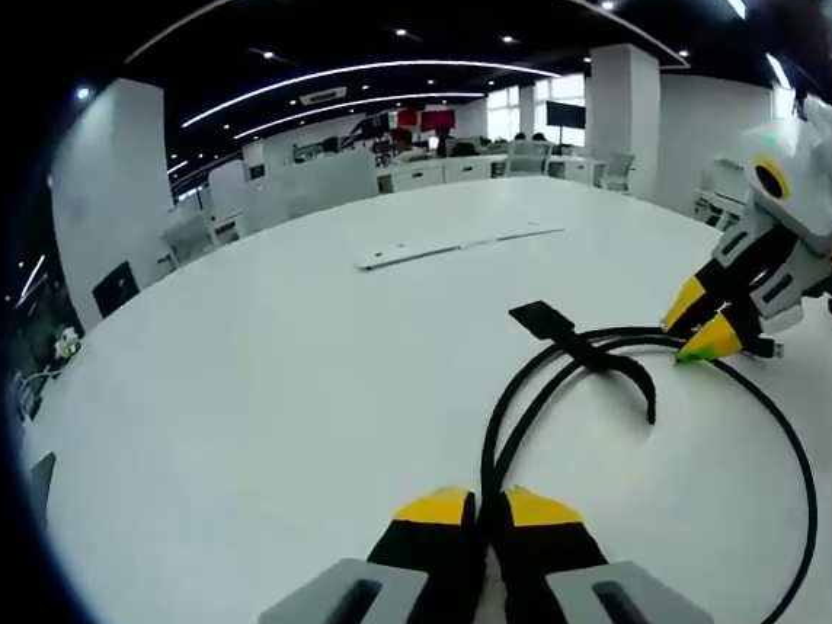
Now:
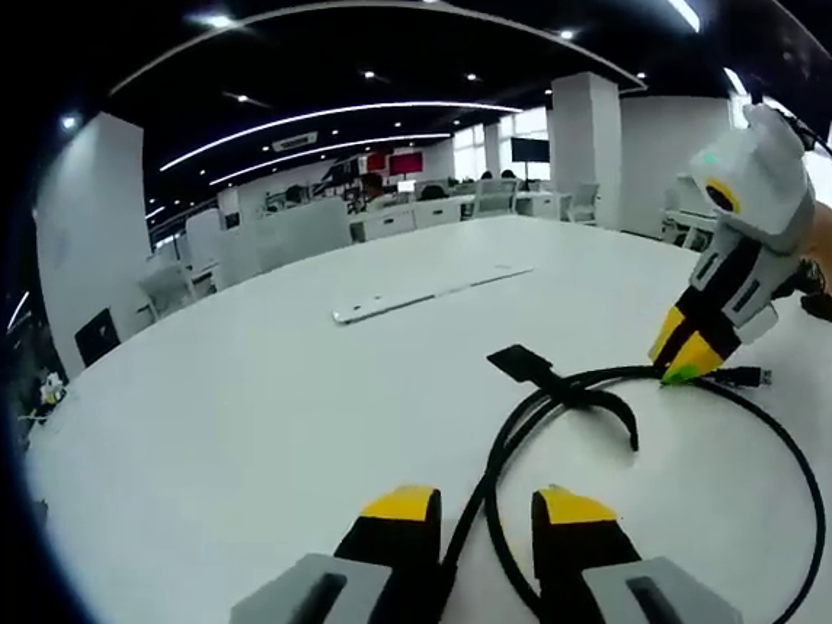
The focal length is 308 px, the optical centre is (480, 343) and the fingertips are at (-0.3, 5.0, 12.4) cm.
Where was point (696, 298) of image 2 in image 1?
[718, 274]
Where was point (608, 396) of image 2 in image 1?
[631, 363]
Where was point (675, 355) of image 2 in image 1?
[694, 332]
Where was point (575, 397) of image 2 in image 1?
[597, 361]
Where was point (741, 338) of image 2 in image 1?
[764, 328]
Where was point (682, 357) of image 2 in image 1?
[702, 336]
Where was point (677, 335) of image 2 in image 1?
[695, 308]
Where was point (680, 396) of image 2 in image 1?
[699, 374]
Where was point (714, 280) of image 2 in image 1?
[741, 259]
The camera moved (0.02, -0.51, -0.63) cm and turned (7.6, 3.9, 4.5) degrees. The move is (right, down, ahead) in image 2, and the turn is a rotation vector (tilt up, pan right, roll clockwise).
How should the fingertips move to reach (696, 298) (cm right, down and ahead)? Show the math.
Match in image 1: (718, 274)
Lens distortion: too large to triangulate
Estimated depth ≈ 18.6 cm
Right of the camera ≈ 16.0 cm
Down from the camera ≈ -3.3 cm
From the fingertips = (right, down, depth) - fingertips = (16.0, -3.3, 18.6) - (-0.3, 5.0, 12.4) = (16.3, -8.3, 6.2) cm
Between the fingers? no
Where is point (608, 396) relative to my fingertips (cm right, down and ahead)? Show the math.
Match in image 1: (631, 363)
Lens distortion: small
With the camera's turn undone = (631, 363) rotated by (-7.6, -3.9, -4.5) degrees = (610, 392)
Disparity in y = 392 - 396 = -4 px, too small to triangulate
Estimated depth ≈ 17.7 cm
Right of the camera ≈ 8.0 cm
Down from the camera ≈ 3.3 cm
From the fingertips = (right, down, depth) - fingertips = (8.0, 3.3, 17.7) - (-0.3, 5.0, 12.4) = (8.3, -1.7, 5.3) cm
Between the fingers? no
